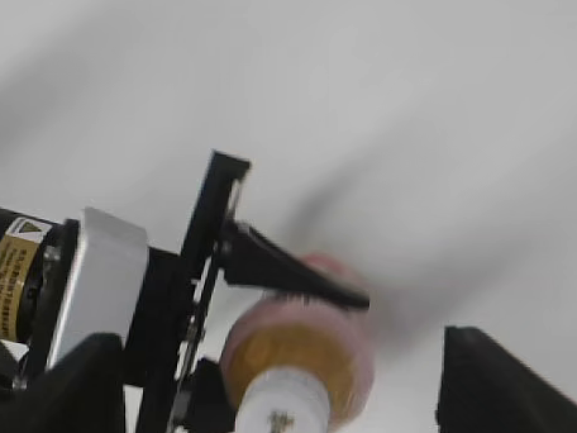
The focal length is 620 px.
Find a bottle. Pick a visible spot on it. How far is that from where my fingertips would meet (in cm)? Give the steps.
Where the fingertips would meet: pixel (284, 376), depth ≈ 12.1 cm
Bottle: pixel (306, 346), depth ≈ 26.0 cm
Forward = object depth - fingertip depth = 26.0 - 12.1 = 13.9 cm
Right of the fingertips ≈ 0.8 cm
Down from the fingertips ≈ 1.6 cm
Total distance = √(forward² + right² + down²) = √(13.9² + 0.8² + 1.6²) = 14.0 cm
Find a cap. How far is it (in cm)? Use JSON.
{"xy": [282, 420], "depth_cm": 21.4}
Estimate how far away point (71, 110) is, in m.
0.493
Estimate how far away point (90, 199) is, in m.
0.475
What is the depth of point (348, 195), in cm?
44.2
